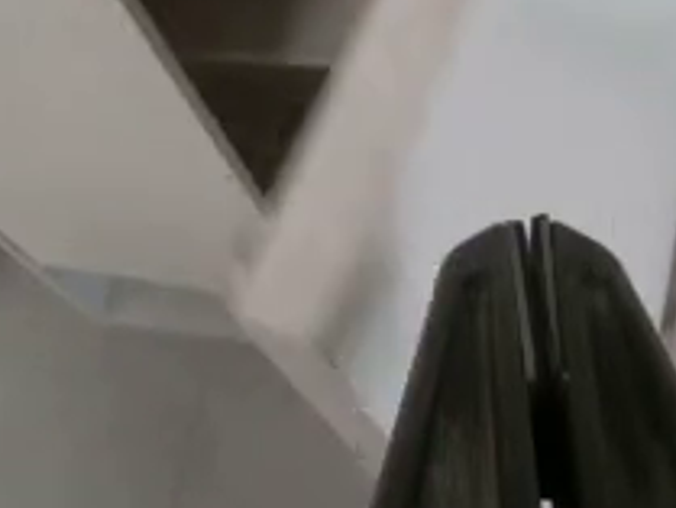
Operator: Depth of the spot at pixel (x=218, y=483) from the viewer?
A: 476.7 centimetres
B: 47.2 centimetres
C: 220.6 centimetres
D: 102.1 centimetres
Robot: D
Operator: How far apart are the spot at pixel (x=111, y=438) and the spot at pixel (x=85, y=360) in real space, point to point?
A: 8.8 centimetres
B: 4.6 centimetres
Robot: A
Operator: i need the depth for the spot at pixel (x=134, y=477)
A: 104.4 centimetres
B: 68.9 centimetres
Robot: A
